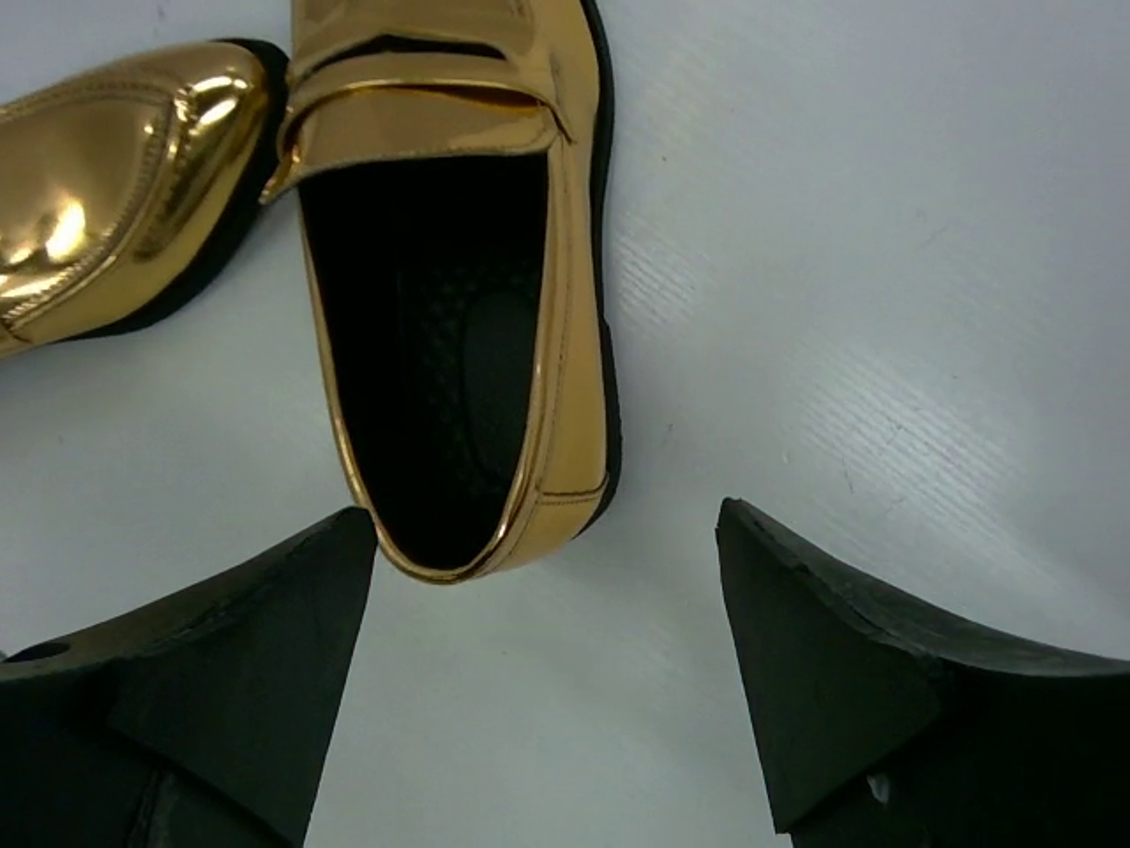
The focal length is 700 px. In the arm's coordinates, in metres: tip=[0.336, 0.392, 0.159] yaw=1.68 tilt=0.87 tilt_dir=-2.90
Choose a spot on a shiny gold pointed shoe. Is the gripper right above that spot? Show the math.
Shiny gold pointed shoe: pixel (138, 163)
Where the gripper would land: (575, 496)
Offset right in the image ≈ -0.151 m
Offset up in the image ≈ 0.109 m
Image right, in the arm's axes = (cos(yaw), sin(yaw)) = (cos(1.68), sin(1.68)) = (-0.109, 0.994)
Image up, in the arm's axes = (-sin(yaw), cos(yaw)) = (-0.994, -0.109)
Move = offset right · image right + offset up · image up = -0.151 · (-0.109, 0.994) + 0.109 · (-0.994, -0.109) = (-0.092, -0.162) m
New position = tip + move = (0.336, 0.392) + (-0.092, -0.162) = (0.244, 0.230) m
Length of the move = √((-0.092)² + (-0.162)²) = 0.186 m
Lined up (within 0.02 m)? 0.186 ≥ 0.02, so no
